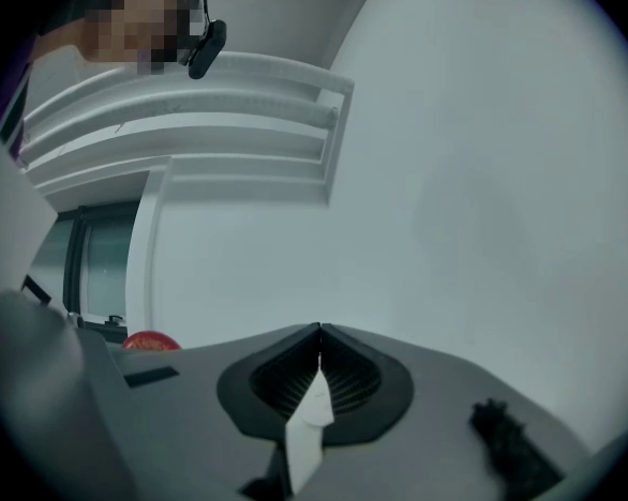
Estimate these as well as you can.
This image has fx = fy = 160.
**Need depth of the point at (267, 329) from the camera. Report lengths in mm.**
I'd estimate 686 millimetres.

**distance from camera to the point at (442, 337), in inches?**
12.6 inches.

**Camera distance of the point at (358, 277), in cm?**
It's 68.7 centimetres away.

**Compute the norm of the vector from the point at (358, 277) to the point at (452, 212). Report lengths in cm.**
They're about 46.0 centimetres apart.

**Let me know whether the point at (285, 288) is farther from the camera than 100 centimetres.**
Nope

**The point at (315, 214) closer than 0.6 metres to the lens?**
Nope

